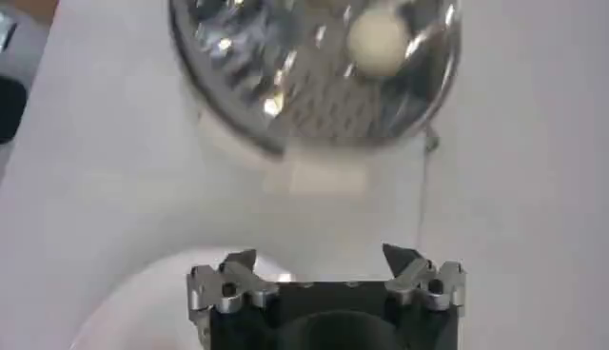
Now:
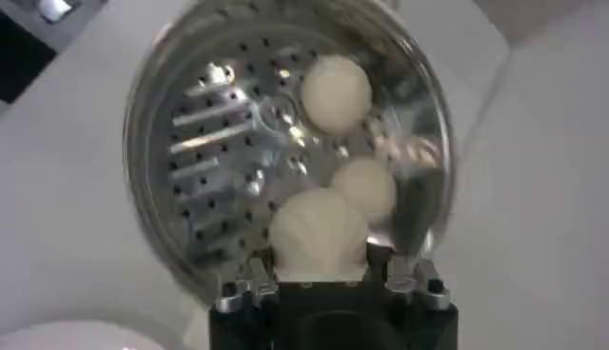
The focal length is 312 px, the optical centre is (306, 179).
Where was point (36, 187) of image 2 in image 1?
[81, 175]
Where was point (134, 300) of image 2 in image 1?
[207, 245]
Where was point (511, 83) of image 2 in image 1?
out of view
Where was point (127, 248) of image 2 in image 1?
[183, 203]
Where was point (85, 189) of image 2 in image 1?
[124, 164]
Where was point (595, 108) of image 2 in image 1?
out of view
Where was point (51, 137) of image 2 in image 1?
[74, 126]
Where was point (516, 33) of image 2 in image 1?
out of view
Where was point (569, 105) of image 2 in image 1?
out of view
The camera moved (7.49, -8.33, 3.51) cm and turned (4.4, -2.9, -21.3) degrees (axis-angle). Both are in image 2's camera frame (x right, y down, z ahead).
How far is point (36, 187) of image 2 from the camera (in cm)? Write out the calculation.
Same point in image 1: (81, 175)
Lens distortion: small
With the camera's turn undone = (81, 175) rotated by (-4.4, 2.9, 21.3) degrees = (117, 123)
Disparity in x = 117 - 36 = 81 px
Pixels from centre = 117 - 306 = -189 px
Depth = (focal length * move right - pixels from centre * move ahead) / disparity = (312 * 7.49 - (-189) * 3.51) / 81 = (2336.88 - (-663.39)) / 81 = 3000.27 / 81 = 37.0 cm
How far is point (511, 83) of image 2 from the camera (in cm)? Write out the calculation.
Same point in image 1: out of view, so can't triangulate
Estimated depth ≈ 60.0 cm
